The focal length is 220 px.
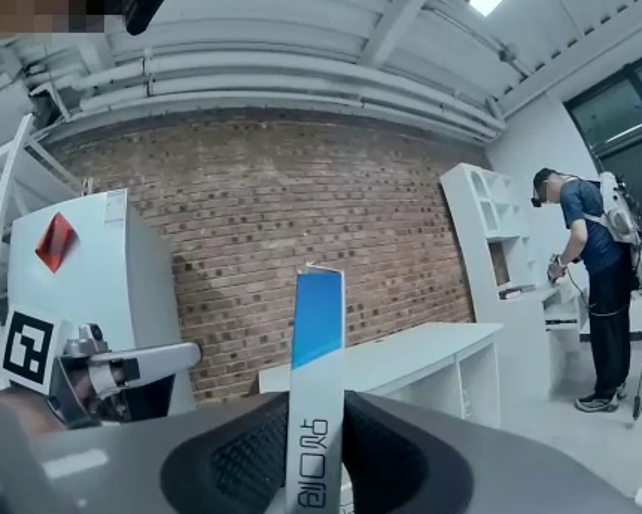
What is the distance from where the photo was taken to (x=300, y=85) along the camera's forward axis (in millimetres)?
1412

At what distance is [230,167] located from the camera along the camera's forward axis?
53.91 inches

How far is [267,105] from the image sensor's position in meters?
1.585

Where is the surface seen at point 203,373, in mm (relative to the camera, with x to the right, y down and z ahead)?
(-638, 613, 1028)

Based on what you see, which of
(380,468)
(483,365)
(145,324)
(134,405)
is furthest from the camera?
(483,365)

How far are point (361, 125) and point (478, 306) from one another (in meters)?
1.841

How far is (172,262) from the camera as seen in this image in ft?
3.683

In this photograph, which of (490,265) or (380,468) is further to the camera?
(490,265)

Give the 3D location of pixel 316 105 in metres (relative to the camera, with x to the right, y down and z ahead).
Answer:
(-0.037, -1.271, 1.716)

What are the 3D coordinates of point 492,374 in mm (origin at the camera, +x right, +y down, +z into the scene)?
(959, 631, 962)

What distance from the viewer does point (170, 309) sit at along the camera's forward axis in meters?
0.915

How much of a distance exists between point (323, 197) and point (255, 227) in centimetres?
51.2

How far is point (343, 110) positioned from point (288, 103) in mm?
491

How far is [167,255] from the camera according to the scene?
3.304 ft

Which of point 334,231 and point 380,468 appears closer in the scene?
point 380,468

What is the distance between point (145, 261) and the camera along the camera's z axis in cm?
70.4

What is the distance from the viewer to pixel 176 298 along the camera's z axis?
1.087 metres

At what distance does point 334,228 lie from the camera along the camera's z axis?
1.491 m

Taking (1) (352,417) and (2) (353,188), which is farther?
(2) (353,188)

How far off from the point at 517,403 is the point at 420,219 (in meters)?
1.706

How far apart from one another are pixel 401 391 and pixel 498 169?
2.876m

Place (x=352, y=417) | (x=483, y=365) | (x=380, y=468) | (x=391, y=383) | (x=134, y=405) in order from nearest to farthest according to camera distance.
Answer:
(x=380, y=468)
(x=352, y=417)
(x=134, y=405)
(x=391, y=383)
(x=483, y=365)

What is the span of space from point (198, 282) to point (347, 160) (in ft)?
4.447
